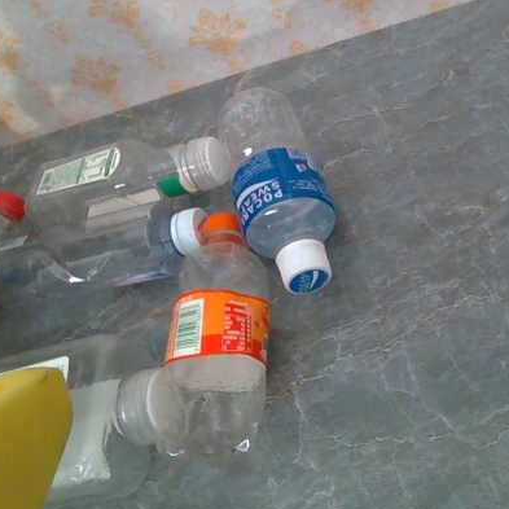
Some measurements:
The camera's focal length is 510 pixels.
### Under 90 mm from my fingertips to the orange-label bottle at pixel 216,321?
no

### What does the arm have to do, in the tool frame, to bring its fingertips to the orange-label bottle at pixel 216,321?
left by 57 mm / down by 112 mm / forward by 155 mm

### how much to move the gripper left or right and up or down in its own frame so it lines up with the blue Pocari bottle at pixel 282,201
left by 22 mm / down by 64 mm

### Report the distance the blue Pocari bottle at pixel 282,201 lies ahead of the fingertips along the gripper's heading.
210 mm

